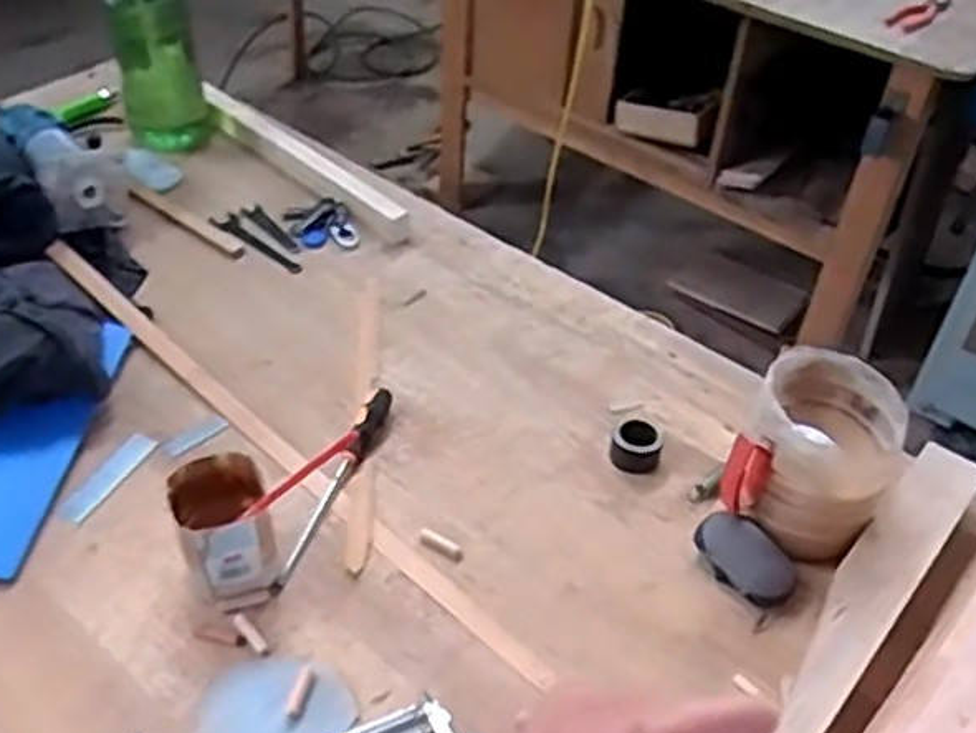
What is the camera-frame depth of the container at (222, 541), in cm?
79.1
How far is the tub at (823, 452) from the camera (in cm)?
83.9
